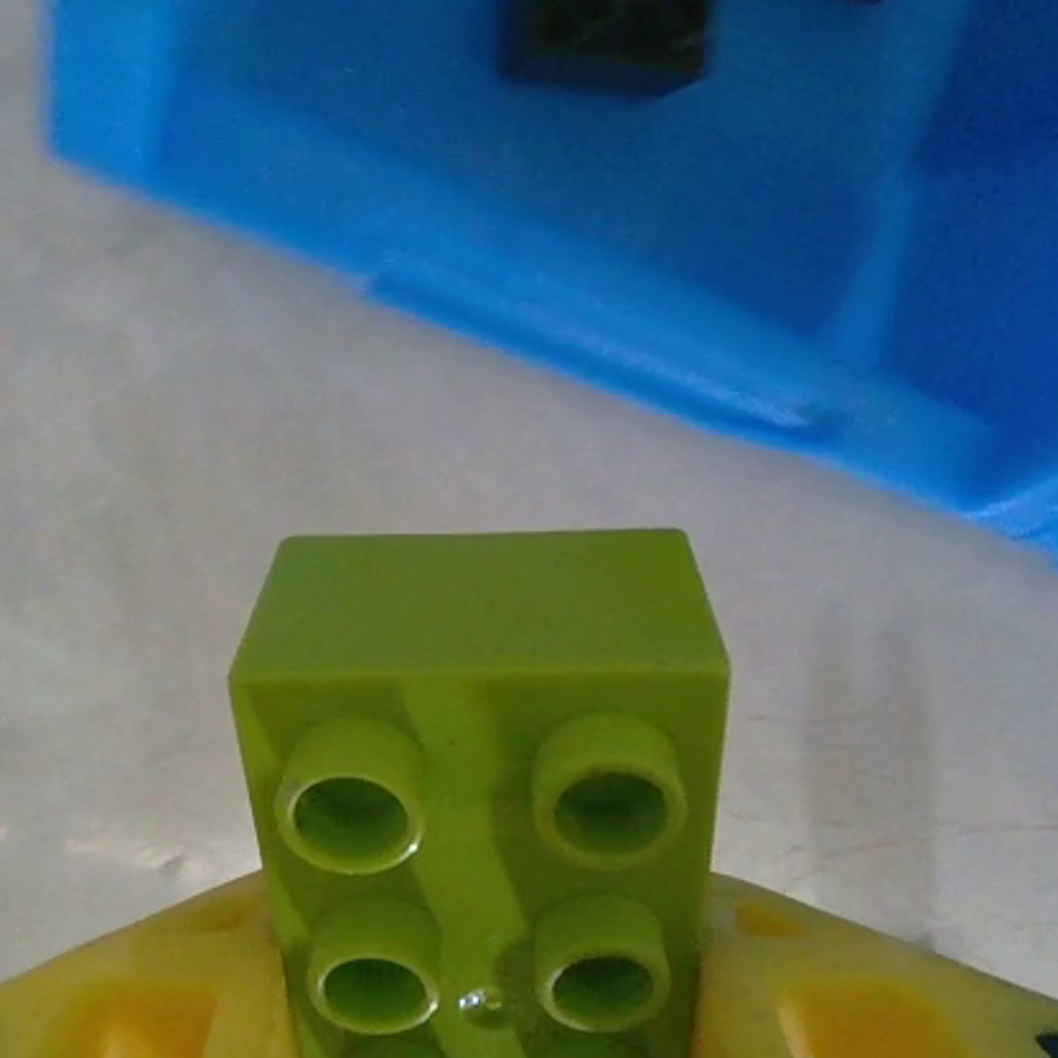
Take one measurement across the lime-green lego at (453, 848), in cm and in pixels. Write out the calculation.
Physical size ~ 3.0 cm
Edges: (263, 851), (710, 844)
Size in pixels = sqrt((710 - 263)**2 + (851 - 844)**2) = 447 px
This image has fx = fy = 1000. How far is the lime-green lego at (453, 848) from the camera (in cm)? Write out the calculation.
Depth = focal length * physical size / size in pixels = 1000 * 3.0 / 447 = 6.7 cm
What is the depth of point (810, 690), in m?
0.223
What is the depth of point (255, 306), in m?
0.177
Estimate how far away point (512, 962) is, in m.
0.071
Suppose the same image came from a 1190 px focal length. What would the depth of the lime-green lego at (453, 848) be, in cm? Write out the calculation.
Depth = focal length * physical size / size in pixels = 1190 * 3.0 / 447 = 8.0 cm
